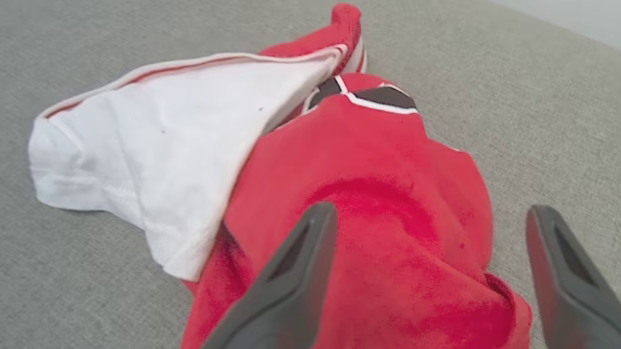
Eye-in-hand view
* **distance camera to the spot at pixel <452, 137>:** 28.3 cm
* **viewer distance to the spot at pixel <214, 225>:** 21.0 cm
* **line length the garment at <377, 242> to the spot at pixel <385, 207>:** 1.3 cm
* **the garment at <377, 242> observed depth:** 15.5 cm
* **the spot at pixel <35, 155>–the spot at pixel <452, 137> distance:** 21.6 cm
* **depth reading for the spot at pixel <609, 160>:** 26.6 cm
